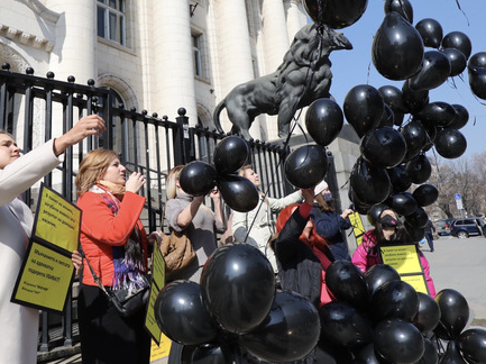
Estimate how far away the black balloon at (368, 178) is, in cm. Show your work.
Edges: (364, 158), (364, 204)
Real size ≈ 29.5 cm
Size in pixels = 204 - 158 = 46 px
Focal length ≈ 450 px
Depth = focal length · real size / size in pixels = 450 · 29.5 / 46 = 288.6 cm
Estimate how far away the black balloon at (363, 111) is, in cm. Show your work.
Edges: (360, 84), (360, 137)
Real size ≈ 32.4 cm
Size in pixels = 137 - 84 = 53 px
Depth = focal length · real size / size in pixels = 450 · 32.4 / 53 = 275.1 cm
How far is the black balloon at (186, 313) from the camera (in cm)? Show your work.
Edges: (169, 283), (196, 345)
Real size ≈ 30.7 cm
Size in pixels = √((196 - 169)² + (345 - 283)²) = 68 px
Depth = focal length · real size / size in pixels = 450 · 30.7 / 68 = 203.2 cm
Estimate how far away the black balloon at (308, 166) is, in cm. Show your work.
Edges: (283, 166), (328, 166)
Real size ≈ 24.3 cm
Size in pixels = 328 - 283 = 45 px
Depth = focal length · real size / size in pixels = 450 · 24.3 / 45 = 243.0 cm
